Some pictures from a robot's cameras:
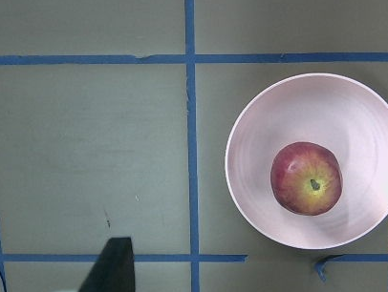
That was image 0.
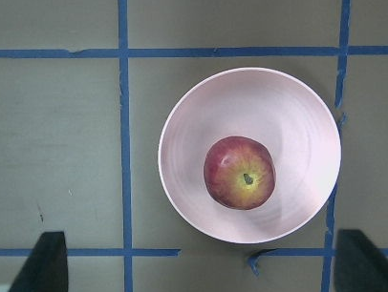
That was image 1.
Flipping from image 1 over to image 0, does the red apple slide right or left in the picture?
Right.
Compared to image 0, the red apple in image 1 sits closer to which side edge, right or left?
Left.
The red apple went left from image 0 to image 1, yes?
Yes.
